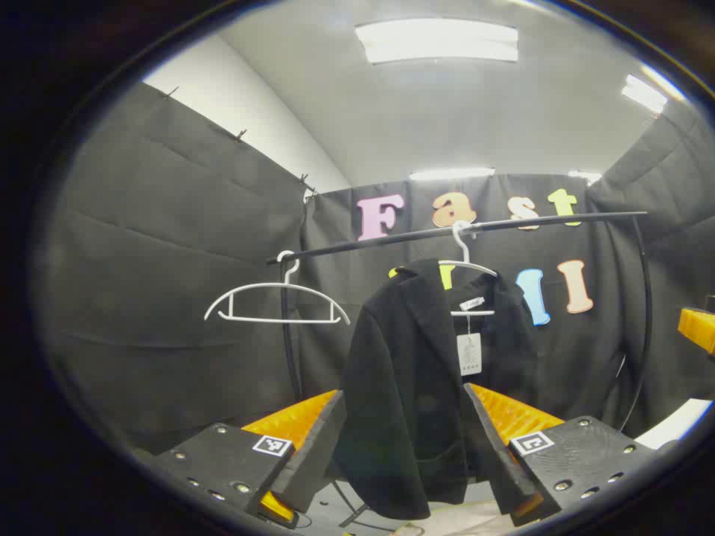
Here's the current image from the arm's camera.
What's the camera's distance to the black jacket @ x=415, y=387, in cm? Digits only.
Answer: 31.4
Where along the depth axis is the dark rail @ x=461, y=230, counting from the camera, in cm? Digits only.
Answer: 42.2
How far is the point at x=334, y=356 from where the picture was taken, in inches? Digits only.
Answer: 42.6
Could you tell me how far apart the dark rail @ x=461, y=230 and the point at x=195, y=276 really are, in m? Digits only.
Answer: 0.878
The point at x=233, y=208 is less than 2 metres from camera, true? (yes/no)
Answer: yes
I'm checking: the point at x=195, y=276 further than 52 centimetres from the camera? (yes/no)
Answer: yes
